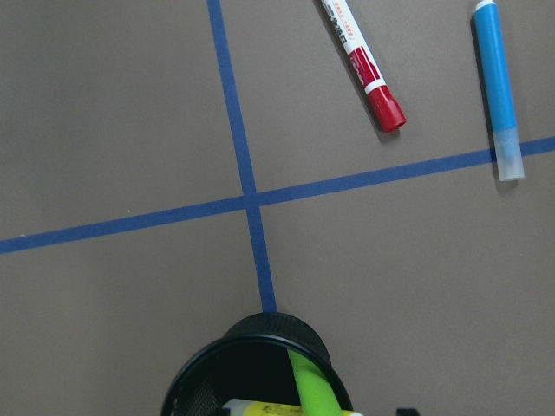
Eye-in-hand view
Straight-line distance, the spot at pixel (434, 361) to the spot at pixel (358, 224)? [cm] 10.6
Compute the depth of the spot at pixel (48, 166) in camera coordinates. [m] 0.302
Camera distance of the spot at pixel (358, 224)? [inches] 11.2
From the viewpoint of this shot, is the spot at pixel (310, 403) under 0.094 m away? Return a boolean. false
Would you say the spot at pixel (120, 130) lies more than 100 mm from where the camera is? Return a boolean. true
